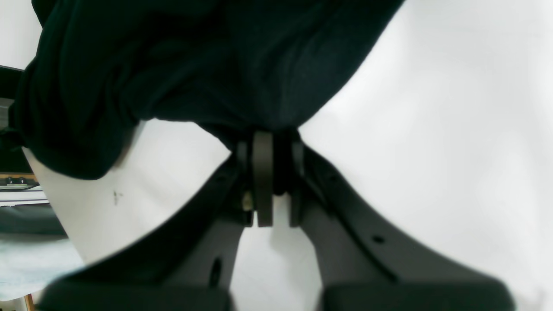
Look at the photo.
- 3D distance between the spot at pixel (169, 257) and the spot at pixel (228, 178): 3.5 cm
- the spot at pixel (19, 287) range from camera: 80.2 cm
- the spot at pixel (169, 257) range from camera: 5.3 cm
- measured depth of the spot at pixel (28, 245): 81.4 cm
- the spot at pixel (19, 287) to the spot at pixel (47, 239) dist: 17.5 cm
